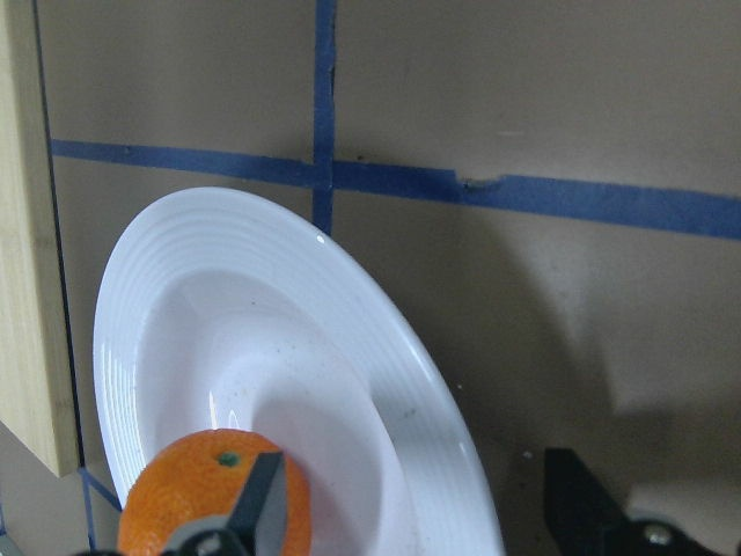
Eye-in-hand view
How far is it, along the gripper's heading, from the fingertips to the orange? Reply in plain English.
2.9 cm along the approach axis.
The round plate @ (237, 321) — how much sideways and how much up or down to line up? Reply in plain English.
Approximately 6.6 cm to the left and 3.6 cm up.
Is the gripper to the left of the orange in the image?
No
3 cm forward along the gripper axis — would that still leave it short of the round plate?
Yes
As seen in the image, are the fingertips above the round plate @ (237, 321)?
No.
